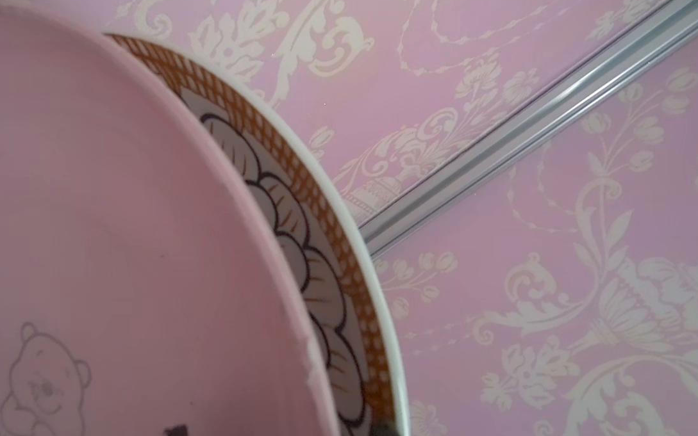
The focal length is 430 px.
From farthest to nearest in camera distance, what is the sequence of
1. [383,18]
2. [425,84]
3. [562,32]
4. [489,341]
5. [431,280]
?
[431,280], [489,341], [562,32], [425,84], [383,18]

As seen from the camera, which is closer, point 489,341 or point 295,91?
point 295,91

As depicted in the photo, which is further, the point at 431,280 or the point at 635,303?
the point at 431,280

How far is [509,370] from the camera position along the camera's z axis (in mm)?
484

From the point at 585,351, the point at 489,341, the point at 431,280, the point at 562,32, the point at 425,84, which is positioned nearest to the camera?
the point at 425,84

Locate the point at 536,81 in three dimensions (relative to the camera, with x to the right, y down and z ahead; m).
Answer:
(0.187, -0.133, 0.477)

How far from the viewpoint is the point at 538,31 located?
1.360 feet

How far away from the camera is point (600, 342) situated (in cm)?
45.8

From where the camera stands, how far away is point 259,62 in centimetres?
29.6

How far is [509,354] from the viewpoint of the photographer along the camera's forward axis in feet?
1.597

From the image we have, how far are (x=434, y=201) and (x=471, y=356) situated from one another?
0.165 metres

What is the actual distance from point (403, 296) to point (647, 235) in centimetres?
24.3

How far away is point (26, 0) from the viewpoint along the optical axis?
0.638 feet

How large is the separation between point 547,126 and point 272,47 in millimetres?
325

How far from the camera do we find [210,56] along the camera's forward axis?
0.895ft

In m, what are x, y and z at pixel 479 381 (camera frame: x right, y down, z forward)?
(0.132, 0.161, 0.493)

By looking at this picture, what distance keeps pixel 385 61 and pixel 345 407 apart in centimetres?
30.3

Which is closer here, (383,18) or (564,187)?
(383,18)

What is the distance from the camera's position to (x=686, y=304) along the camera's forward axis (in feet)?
1.437

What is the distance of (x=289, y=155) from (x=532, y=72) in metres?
0.431

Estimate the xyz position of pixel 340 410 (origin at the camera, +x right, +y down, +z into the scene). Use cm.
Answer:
(-0.3, 3.9, 9.7)

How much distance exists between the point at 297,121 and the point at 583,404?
364mm

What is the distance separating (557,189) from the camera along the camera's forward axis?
501 millimetres
